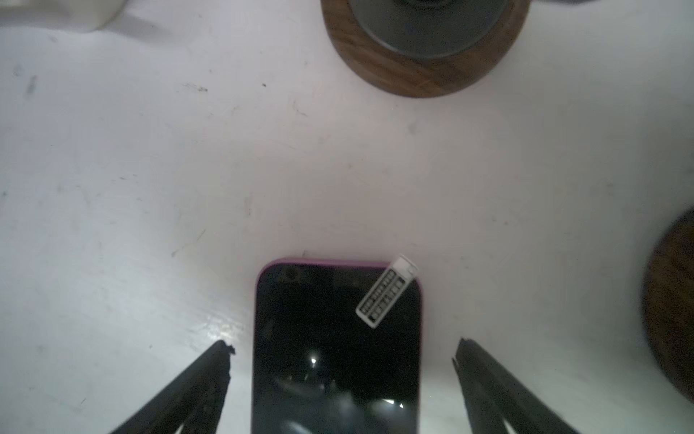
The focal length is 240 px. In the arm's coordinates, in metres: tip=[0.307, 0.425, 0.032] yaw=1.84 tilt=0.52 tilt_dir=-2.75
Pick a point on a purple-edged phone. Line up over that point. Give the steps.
Purple-edged phone: pixel (336, 371)
Spot straight below the gripper: (344, 339)
Gap right in the picture ≈ -0.005 m
Gap up in the picture ≈ -0.013 m
Picture right, in the arm's axes = (cos(yaw), sin(yaw)) = (cos(1.84), sin(1.84)) = (-0.266, 0.964)
Picture up, in the arm's axes = (-sin(yaw), cos(yaw)) = (-0.964, -0.266)
Move = gap right · picture right + gap up · picture up = -0.005 · (-0.266, 0.964) + (-0.013) · (-0.964, -0.266) = (0.014, -0.001) m
New position = tip + move = (0.307, 0.425) + (0.014, -0.001) = (0.321, 0.424) m
Length of the move = √(0.014² + (-0.001)²) = 0.014 m
Lined up already (within 0.02 m)? 0.014 < 0.02, so yes
